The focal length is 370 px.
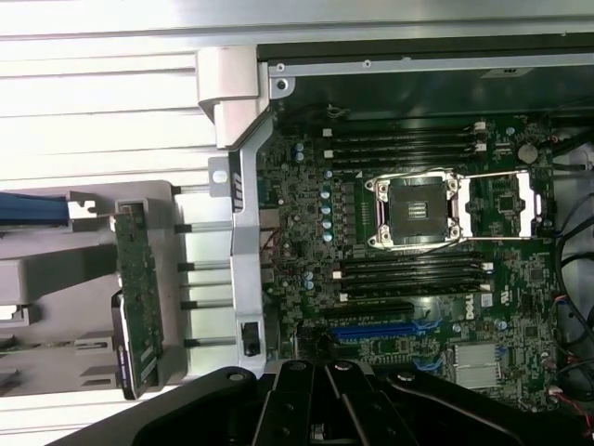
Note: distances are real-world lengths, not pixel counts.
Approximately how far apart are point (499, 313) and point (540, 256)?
71 millimetres

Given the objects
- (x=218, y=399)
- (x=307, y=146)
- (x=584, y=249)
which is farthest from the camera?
(x=584, y=249)

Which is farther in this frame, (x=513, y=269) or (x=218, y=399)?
(x=513, y=269)

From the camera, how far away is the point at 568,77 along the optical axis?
0.807 ft

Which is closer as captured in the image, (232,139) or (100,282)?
(232,139)

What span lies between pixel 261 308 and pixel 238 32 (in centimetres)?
29.5

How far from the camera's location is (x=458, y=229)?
0.359 m

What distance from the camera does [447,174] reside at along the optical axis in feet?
1.184

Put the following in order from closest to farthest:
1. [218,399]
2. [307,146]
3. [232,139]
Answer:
[218,399], [232,139], [307,146]

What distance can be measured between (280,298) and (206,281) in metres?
0.082

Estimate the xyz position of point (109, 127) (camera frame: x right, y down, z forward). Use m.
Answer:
(-0.192, -0.102, 0.371)

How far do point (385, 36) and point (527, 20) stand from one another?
147mm

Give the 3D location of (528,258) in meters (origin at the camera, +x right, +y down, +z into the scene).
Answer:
(0.237, 0.032, 0.369)

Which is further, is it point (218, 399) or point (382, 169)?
point (382, 169)

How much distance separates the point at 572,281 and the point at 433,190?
185 millimetres

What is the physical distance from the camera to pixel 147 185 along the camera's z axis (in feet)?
1.211

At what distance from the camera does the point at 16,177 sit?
37.0cm

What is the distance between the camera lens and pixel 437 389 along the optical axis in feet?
0.313

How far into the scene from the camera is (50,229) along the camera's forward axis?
1.064 feet

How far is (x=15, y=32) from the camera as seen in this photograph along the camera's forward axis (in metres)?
0.367

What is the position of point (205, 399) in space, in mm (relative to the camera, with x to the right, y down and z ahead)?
(-22, 42, 89)

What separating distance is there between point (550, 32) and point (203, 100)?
373 mm

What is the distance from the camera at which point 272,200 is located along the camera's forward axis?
0.357 meters
